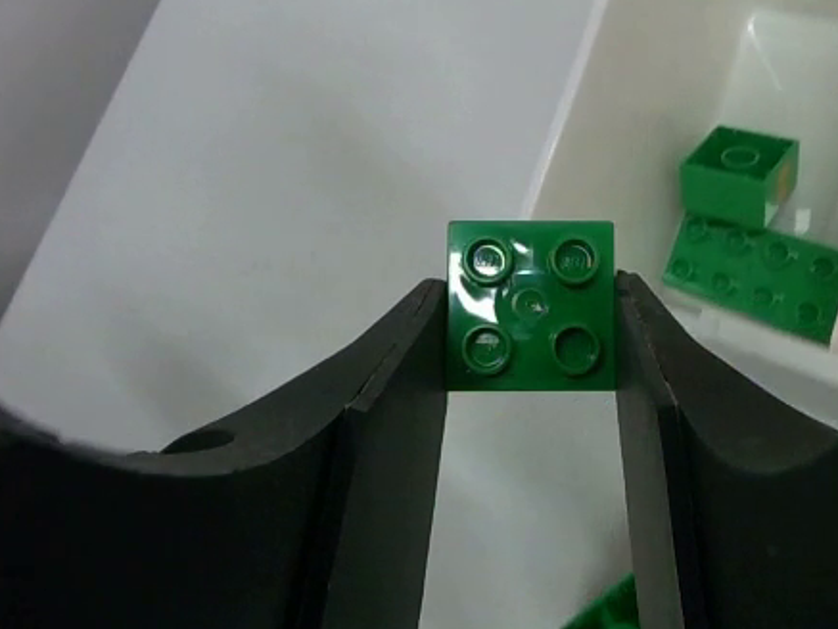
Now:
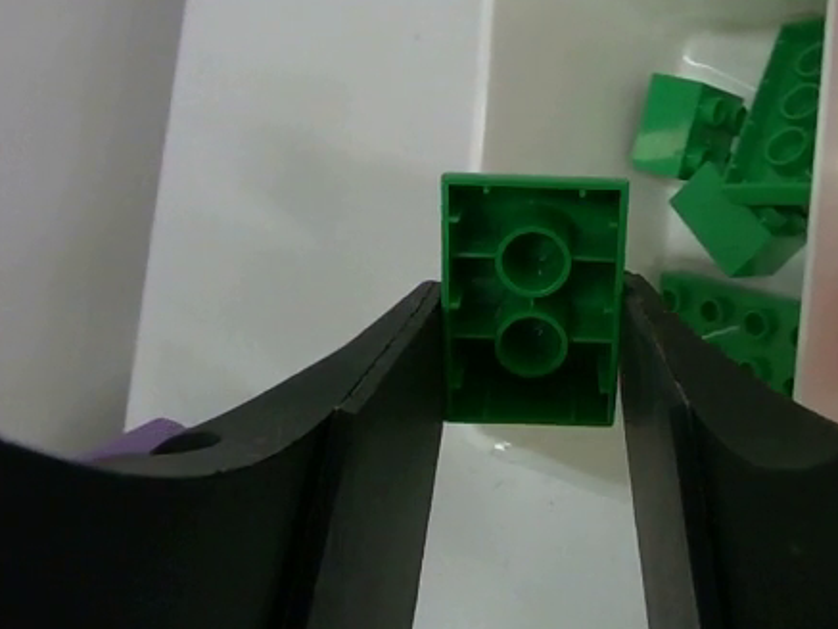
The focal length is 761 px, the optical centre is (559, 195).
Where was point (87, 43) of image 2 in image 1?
out of view
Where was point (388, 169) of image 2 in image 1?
[413, 83]
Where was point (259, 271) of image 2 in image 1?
[237, 162]
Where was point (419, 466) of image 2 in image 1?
on the gripper
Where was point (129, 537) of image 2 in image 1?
on the gripper
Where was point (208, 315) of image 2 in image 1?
[161, 199]
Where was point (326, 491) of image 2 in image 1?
on the gripper
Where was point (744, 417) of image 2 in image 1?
on the gripper
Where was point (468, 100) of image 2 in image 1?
[517, 32]
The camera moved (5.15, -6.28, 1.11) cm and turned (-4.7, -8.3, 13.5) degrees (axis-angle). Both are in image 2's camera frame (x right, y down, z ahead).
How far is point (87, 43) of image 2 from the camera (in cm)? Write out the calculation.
In image 1: out of view, so can't triangulate
Depth ≈ 53.5 cm
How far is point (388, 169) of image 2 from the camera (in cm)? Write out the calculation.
In image 1: (413, 83)
Lens distortion: small
Without the rotation = (413, 83) rotated by (4.7, 8.3, -13.5) degrees = (494, 46)
Shift in y = 46 - 169 = -123 px
Pixels from centre = 46 - 195 = -149 px
Depth = (focal length * move down - pixels from centre * move ahead) / shift = (761 * (-6.28) - (-149) * 1.11) / (-123) = (-4779.08 - (-165.39)) / (-123) = -4613.69 / (-123) = 37.5 cm
